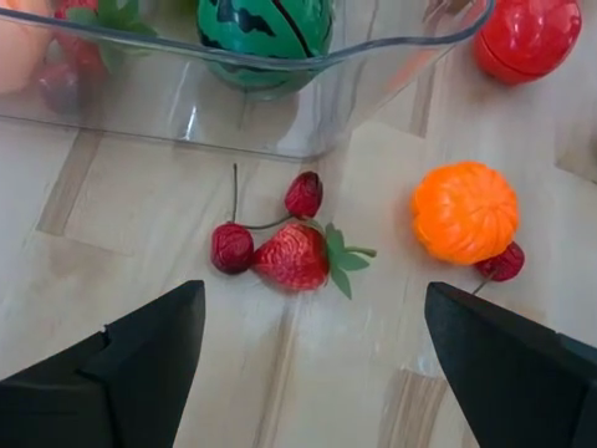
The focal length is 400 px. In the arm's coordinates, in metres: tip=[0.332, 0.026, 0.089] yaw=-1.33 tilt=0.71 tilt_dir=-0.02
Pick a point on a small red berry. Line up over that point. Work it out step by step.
Small red berry: at (231, 238)
Where the gripper would land: (265, 326)
Error right in the image ≈ -0.018 m
Error up in the image ≈ 0.037 m
Image right, in the arm's axes = (cos(yaw), sin(yaw)) = (cos(-1.33), sin(-1.33)) = (0.238, -0.971)
Image up, in the arm's axes = (-sin(yaw), cos(yaw)) = (0.971, 0.238)
Move = error right * image right + error up * image up = -0.018 * (0.238, -0.971) + 0.037 * (0.971, 0.238) = (0.032, 0.026) m
Target = tip + move = (0.332, 0.026) + (0.032, 0.026) = (0.364, 0.052) m
Length of the move = sqrt(0.032^2 + 0.026^2) = 0.041 m
Lined up to begin with (within 0.02 m)? 0.041 >= 0.02, so no
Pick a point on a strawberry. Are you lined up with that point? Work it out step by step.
Strawberry: at (304, 255)
Where the gripper would land: (265, 326)
Error right in the image ≈ 0.012 m
Error up in the image ≈ 0.028 m
Image right, in the arm's axes = (cos(yaw), sin(yaw)) = (cos(-1.33), sin(-1.33)) = (0.238, -0.971)
Image up, in the arm's axes = (-sin(yaw), cos(yaw)) = (0.971, 0.238)
Move = error right * image right + error up * image up = 0.012 * (0.238, -0.971) + 0.028 * (0.971, 0.238) = (0.030, -0.005) m
Target = tip + move = (0.332, 0.026) + (0.030, -0.005) = (0.362, 0.021) m
Length of the move = sqrt(0.030^2 + (-0.005)^2) = 0.030 m
Lined up (within 0.02 m)? 0.030 >= 0.02, so no
